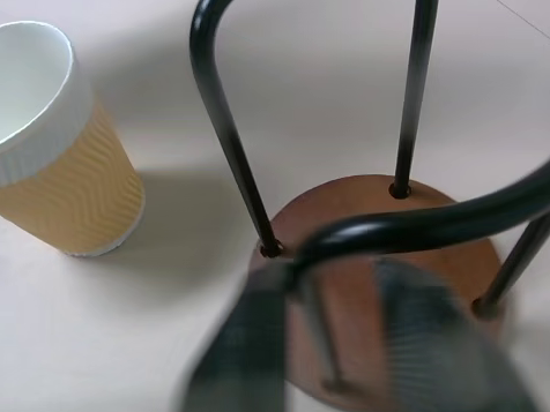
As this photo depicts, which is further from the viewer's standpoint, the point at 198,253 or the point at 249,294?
the point at 198,253

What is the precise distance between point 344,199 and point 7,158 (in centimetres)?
13.4

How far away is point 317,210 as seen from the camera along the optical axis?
0.21m

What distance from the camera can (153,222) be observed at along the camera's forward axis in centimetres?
23.0

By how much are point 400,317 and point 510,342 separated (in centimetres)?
12.3

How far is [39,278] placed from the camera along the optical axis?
22.4 cm

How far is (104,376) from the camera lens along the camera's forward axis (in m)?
0.19

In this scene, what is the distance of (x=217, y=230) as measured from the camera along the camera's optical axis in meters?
0.22

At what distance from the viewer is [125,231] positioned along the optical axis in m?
0.22

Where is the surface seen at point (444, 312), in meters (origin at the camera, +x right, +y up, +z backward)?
(0.028, -0.018, -0.074)

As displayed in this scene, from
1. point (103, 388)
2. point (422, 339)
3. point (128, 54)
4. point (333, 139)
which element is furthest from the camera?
point (128, 54)

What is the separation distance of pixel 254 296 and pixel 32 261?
19.4cm

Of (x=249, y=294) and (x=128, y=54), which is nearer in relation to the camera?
(x=249, y=294)

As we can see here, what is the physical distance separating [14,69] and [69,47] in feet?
0.14

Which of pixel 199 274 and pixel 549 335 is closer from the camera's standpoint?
pixel 549 335

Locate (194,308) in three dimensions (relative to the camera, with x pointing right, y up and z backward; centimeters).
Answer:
(-3.5, -4.6, -20.1)

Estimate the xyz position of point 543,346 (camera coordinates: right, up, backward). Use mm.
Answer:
(102, -53, -167)

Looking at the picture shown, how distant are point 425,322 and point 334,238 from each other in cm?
2.0

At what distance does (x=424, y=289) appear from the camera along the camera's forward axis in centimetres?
8.0

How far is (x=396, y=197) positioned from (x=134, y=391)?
0.14 metres

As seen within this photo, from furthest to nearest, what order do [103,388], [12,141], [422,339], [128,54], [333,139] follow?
[128,54] > [333,139] > [103,388] > [12,141] > [422,339]

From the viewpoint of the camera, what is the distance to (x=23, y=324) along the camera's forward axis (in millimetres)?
211

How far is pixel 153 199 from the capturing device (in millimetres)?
238
